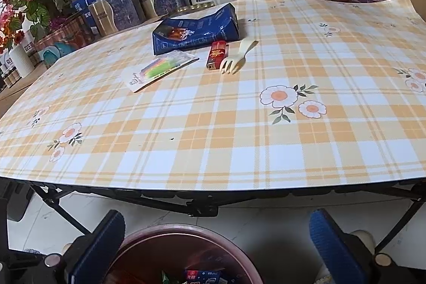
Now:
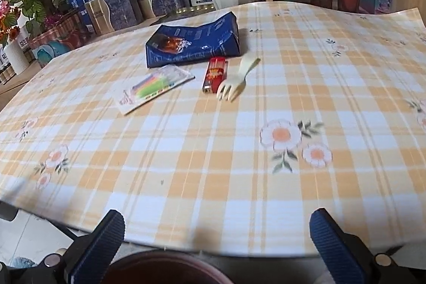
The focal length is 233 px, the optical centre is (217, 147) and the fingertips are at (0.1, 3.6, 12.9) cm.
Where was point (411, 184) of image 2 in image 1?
[402, 131]
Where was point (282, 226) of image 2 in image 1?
[284, 164]
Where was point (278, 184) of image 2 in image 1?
[278, 133]
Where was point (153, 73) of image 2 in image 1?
[160, 58]
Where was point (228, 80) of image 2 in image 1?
[229, 57]
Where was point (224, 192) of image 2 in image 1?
[229, 141]
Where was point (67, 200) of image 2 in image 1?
[81, 165]
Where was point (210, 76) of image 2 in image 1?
[213, 55]
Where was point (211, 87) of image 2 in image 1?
[214, 63]
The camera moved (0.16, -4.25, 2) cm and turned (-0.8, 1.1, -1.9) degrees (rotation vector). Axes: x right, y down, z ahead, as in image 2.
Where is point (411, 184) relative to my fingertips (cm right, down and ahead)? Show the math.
In image 1: (402, 131)
Lens distortion: too large to triangulate
Depth by eye ≈ 14.6 cm
Right of the camera ≈ 16.6 cm
Down from the camera ≈ 3.2 cm
Offset = (right, down, depth) − fingertips = (16.6, 3.2, 14.6) − (0.1, 3.6, 12.9) = (16.5, -0.4, 1.7) cm
Between the fingers? no
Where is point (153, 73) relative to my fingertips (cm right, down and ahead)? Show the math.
In image 1: (160, 58)
Lens distortion: too large to triangulate
Depth by eye ≈ 33.0 cm
Right of the camera ≈ -9.8 cm
Down from the camera ≈ -11.2 cm
Offset = (right, down, depth) − fingertips = (-9.8, -11.2, 33.0) − (0.1, 3.6, 12.9) = (-9.9, -14.8, 20.1) cm
Between the fingers? no
